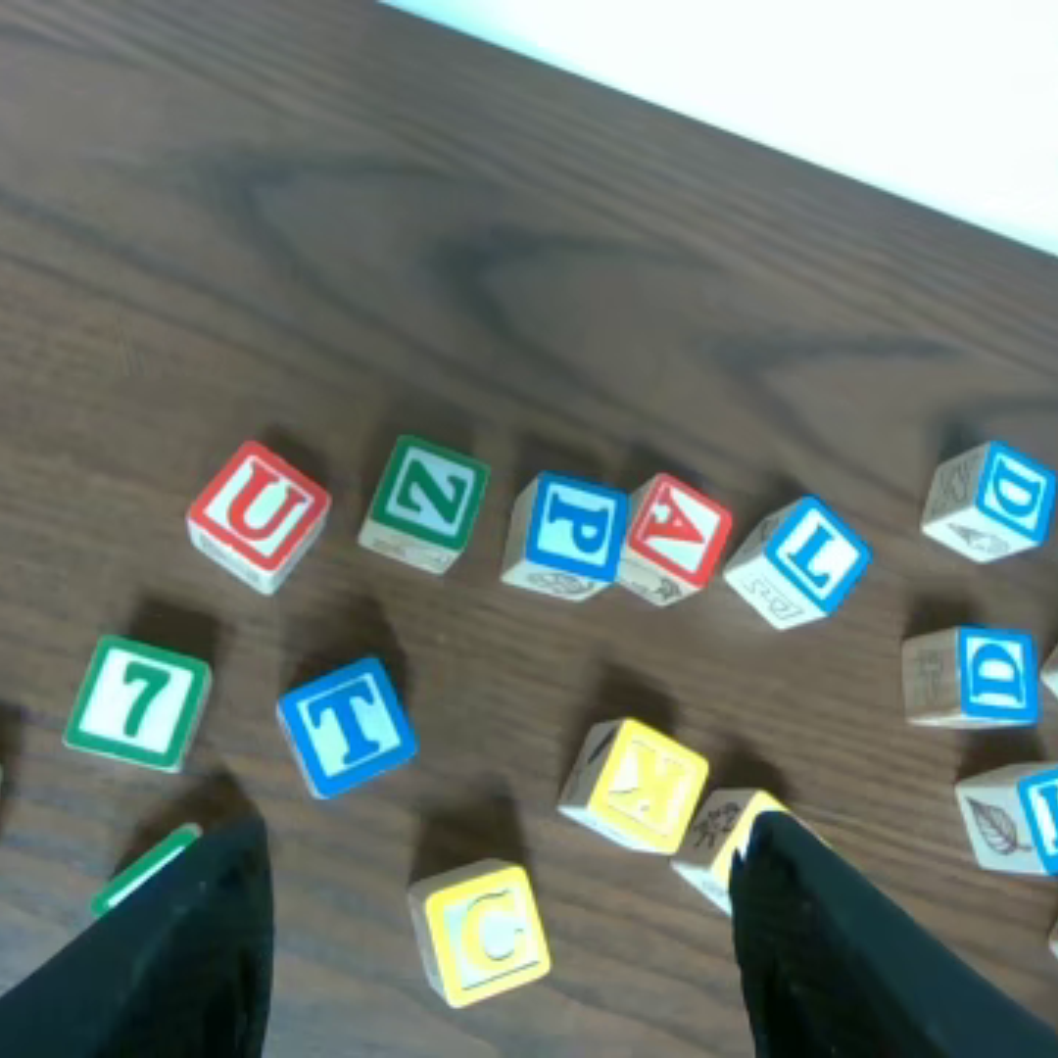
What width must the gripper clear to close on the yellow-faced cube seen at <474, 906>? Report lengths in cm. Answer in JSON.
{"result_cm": 3.2}

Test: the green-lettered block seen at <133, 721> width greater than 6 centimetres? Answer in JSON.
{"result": false}

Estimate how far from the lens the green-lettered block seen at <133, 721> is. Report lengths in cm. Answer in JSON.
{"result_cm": 24.9}

